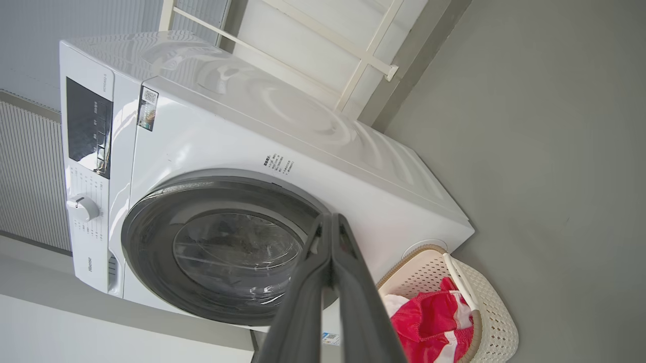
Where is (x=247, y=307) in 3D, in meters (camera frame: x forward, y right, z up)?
(0.629, -0.191, -0.326)

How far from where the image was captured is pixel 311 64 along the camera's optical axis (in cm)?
117.7

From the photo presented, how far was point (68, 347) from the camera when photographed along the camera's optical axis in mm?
1159

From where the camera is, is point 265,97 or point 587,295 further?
point 265,97

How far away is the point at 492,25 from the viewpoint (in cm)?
76.8

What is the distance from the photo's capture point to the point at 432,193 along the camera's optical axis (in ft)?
1.805

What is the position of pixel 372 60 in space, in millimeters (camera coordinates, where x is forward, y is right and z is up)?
(1125, 232, 554)

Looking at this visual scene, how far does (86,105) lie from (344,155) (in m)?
0.443

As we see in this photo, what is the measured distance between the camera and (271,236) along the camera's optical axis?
1.868 feet

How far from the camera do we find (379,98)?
119.0cm

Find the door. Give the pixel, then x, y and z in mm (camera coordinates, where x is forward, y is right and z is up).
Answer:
(147, 246), at (486, -351, -132)

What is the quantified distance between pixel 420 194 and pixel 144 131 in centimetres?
51.2

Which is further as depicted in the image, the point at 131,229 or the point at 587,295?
the point at 131,229

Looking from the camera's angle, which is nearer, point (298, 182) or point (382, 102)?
point (298, 182)

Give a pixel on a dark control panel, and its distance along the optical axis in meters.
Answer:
[88, 126], 0.396 meters

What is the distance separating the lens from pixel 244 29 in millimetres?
1096

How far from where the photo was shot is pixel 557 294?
0.372 m

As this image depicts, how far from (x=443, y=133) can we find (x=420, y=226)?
41.4cm

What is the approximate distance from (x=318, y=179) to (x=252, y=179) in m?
0.116
